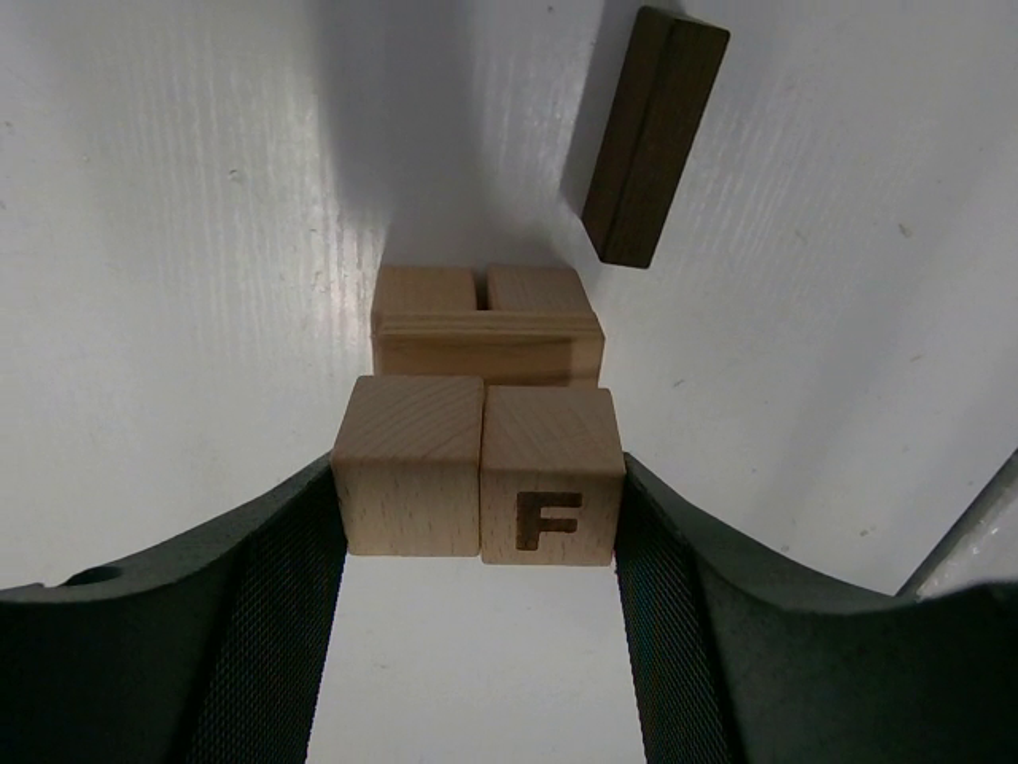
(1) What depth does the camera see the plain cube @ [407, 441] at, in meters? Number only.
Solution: 0.128
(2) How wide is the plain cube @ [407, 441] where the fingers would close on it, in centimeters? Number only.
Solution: 3.0
